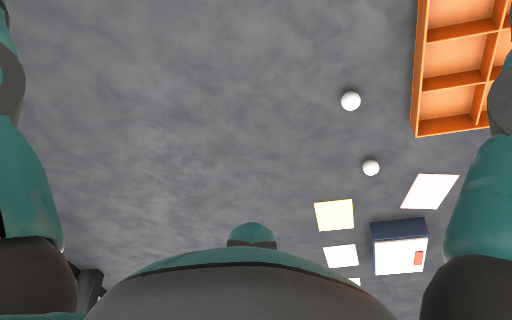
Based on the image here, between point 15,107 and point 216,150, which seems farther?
point 216,150

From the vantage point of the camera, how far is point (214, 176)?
0.602m

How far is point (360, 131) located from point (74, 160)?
1.309 feet

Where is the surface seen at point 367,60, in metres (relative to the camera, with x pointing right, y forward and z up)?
(0.121, 0.439, 0.108)

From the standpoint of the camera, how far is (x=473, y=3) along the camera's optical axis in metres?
0.383

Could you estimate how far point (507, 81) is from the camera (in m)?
0.074

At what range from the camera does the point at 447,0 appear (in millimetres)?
381

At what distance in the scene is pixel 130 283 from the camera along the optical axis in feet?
0.118

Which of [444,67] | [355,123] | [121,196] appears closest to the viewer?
[444,67]

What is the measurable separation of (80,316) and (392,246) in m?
0.678

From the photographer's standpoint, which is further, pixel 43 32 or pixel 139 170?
pixel 139 170

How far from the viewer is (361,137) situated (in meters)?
0.532

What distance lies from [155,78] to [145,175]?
18.8cm

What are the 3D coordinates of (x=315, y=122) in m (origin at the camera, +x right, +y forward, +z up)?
(0.075, 0.513, 0.047)

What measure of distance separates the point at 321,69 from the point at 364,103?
76 millimetres

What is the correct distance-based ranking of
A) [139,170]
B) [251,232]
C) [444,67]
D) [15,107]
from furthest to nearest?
1. [139,170]
2. [444,67]
3. [251,232]
4. [15,107]

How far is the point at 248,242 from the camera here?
0.559 feet

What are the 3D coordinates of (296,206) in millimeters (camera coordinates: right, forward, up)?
(66, 660, -76)

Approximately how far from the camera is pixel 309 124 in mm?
516

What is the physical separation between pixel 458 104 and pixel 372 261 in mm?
370

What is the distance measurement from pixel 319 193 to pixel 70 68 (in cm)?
38.6

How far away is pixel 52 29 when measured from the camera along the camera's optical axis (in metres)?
0.416
